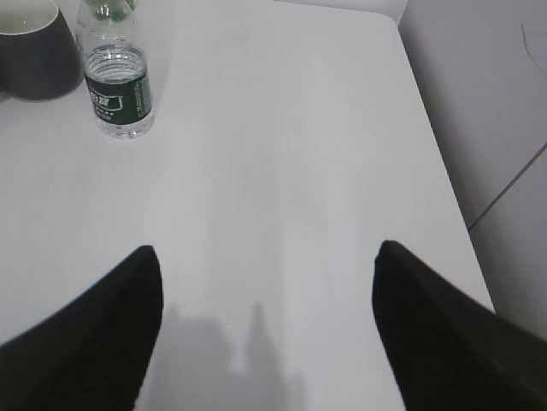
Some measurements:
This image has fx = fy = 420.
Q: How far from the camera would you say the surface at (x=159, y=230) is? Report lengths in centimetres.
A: approximately 37.3 centimetres
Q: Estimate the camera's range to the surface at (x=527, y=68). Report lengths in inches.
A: approximately 15.4 inches
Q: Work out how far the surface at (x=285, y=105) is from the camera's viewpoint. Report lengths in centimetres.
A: approximately 48.9 centimetres
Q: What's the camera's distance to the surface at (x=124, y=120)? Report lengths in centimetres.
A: approximately 41.0 centimetres
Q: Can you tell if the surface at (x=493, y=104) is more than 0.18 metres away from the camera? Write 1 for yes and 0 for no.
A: 1
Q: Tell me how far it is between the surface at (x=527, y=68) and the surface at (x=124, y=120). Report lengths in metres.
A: approximately 0.383 metres
